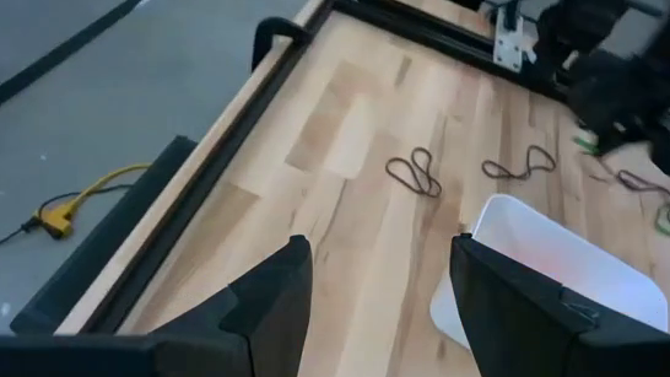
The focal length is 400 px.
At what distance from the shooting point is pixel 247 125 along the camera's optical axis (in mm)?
468

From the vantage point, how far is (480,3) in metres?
0.946

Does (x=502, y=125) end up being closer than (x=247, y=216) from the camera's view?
No

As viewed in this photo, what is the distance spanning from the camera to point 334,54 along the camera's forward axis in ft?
1.969

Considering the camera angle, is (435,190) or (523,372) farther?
(435,190)

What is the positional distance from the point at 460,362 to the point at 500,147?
31.5cm

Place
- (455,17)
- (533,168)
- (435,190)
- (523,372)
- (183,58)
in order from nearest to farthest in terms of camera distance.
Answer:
(523,372) < (435,190) < (533,168) < (455,17) < (183,58)

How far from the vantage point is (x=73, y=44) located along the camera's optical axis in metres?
1.640

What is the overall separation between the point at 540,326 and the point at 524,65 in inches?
27.69

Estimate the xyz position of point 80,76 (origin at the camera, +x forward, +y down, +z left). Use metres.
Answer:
(1.557, -0.435, 0.989)

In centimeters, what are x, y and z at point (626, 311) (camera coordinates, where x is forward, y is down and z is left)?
(39.7, 12.6, -30.0)

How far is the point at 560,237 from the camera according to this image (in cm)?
40.0

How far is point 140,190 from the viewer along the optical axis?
73.5cm

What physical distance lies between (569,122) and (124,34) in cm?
179.7

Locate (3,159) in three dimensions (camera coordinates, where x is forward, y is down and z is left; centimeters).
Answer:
(129.8, -9.5, 106.9)

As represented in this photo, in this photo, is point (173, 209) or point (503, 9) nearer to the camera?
point (173, 209)

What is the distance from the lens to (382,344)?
0.373 meters

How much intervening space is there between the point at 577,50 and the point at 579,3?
0.076 m

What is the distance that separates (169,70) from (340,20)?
49.40 inches

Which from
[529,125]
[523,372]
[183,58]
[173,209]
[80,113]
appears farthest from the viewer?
[183,58]

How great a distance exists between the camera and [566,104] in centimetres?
66.0

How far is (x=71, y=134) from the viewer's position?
140.1cm

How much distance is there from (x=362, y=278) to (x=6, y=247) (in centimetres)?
121.0
